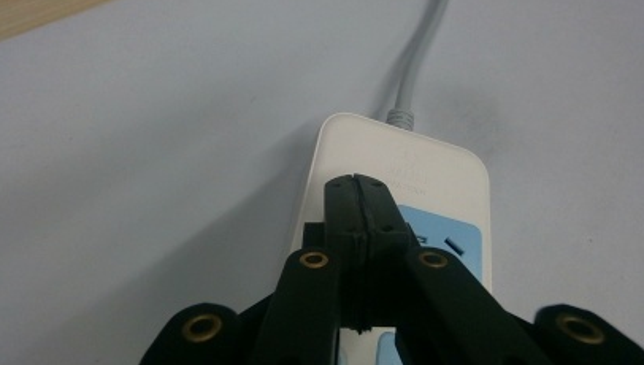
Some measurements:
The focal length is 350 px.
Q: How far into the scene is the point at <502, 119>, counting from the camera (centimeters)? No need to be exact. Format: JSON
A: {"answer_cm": 19}
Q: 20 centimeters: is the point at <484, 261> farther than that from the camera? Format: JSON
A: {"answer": false}
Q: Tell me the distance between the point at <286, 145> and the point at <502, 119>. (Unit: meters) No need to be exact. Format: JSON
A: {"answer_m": 0.12}
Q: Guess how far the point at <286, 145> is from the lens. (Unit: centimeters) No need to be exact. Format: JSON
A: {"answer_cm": 16}
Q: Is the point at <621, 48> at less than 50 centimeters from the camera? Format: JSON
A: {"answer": true}
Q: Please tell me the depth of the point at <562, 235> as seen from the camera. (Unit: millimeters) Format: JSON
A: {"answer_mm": 171}
